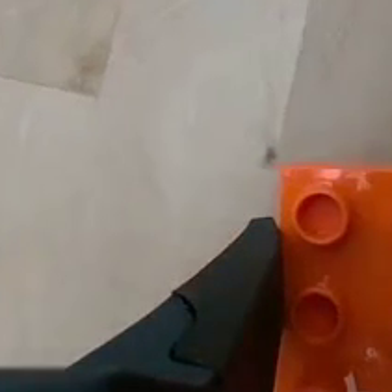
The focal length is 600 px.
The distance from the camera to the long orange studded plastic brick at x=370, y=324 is 0.09 m.
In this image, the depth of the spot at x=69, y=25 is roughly 0.16 m.
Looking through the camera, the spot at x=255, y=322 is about 0.08 m away.
